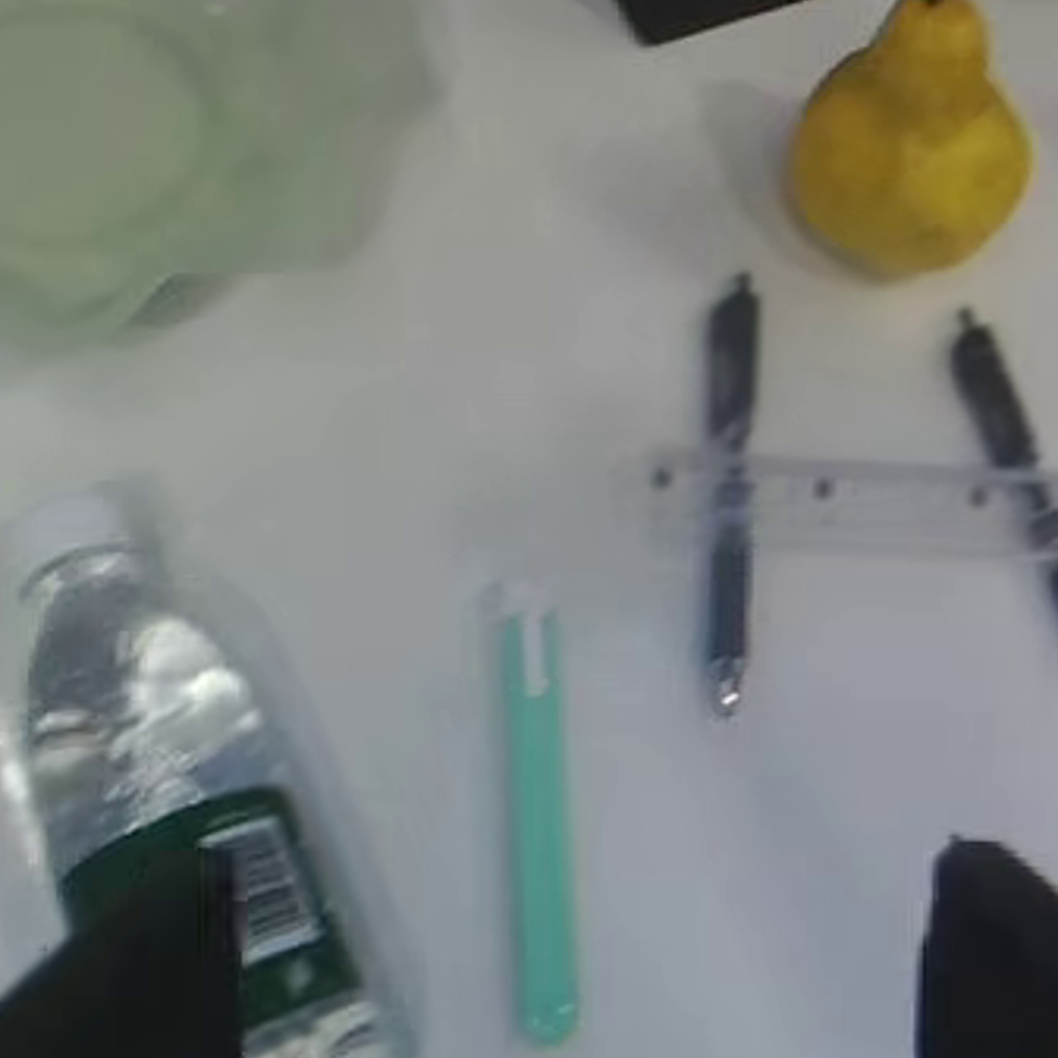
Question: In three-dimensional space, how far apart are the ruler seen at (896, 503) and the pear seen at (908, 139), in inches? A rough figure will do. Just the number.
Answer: 4

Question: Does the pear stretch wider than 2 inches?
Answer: yes

